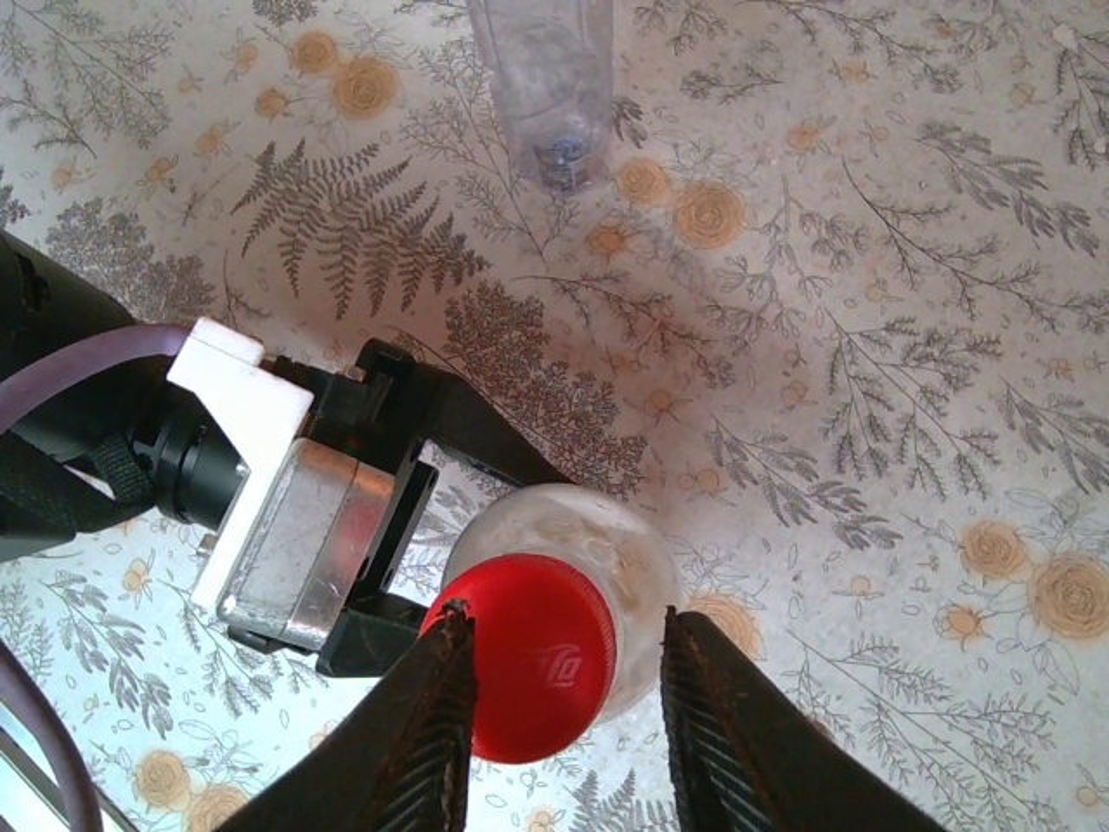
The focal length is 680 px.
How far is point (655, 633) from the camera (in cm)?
15.7
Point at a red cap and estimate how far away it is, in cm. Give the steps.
Location: (544, 633)
Edge pixels: (492, 559), (567, 745)
Span in the image = √((567 - 492)² + (745 - 559)²) = 201 px
True span ≈ 2.8 cm
Depth = focal length · true span / span in the image = 680 · 2.8 / 201 = 9.5 cm
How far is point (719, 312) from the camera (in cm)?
35.5
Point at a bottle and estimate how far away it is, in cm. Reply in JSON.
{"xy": [544, 51], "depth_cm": 25.9}
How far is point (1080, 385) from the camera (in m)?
0.331
